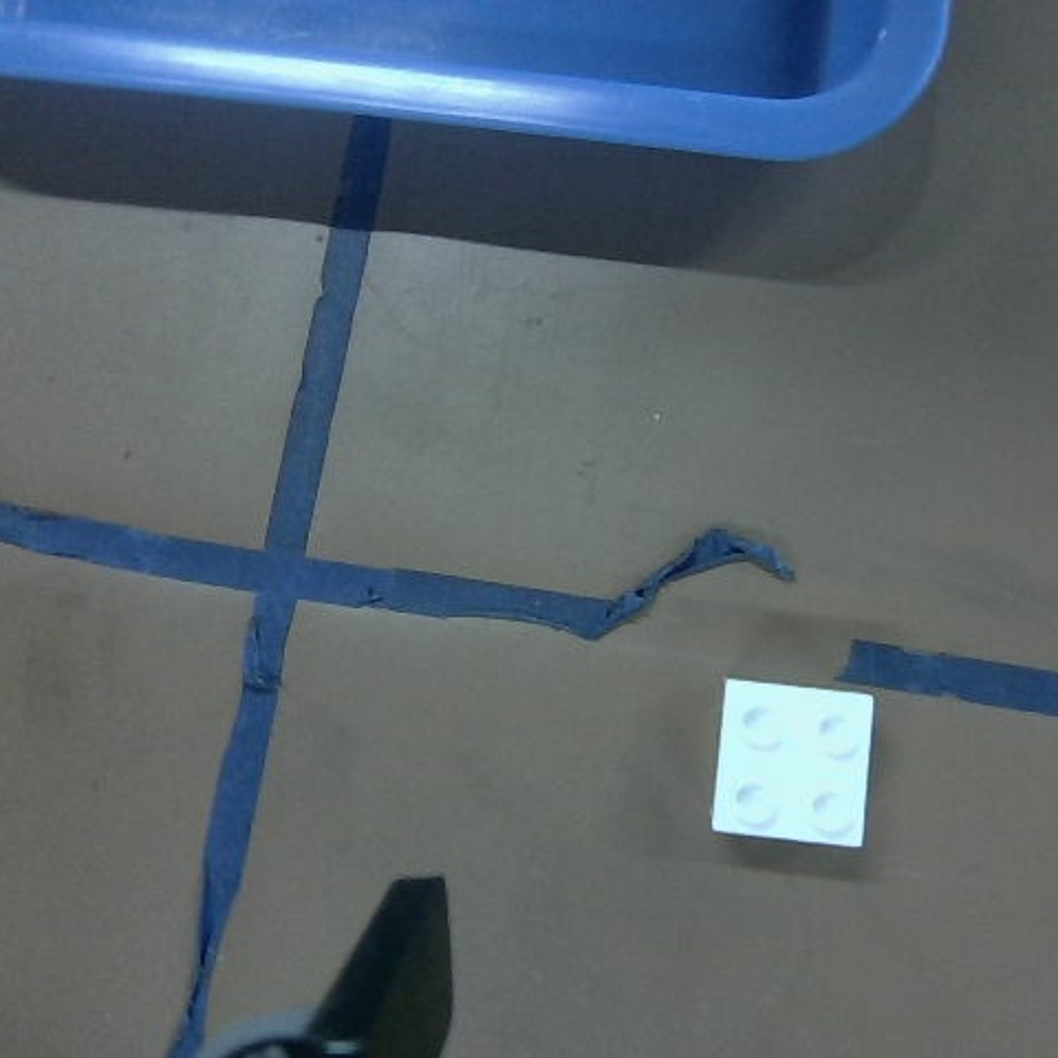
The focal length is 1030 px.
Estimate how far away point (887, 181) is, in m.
0.25
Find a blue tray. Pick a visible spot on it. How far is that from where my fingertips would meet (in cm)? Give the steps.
Where the fingertips would meet: at (754, 898), depth ≈ 16.0 cm
Blue tray: at (754, 78), depth ≈ 25.7 cm
Forward = object depth - fingertip depth = 25.7 - 16.0 = 9.7 cm
Right of the fingertips ≈ 0.7 cm
Down from the fingertips ≈ -17.1 cm
Straight-line distance = √(forward² + right² + down²) = √(9.7² + 0.7² + (-17.1)²) = 19.7 cm
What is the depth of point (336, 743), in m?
0.24
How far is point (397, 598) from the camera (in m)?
0.24
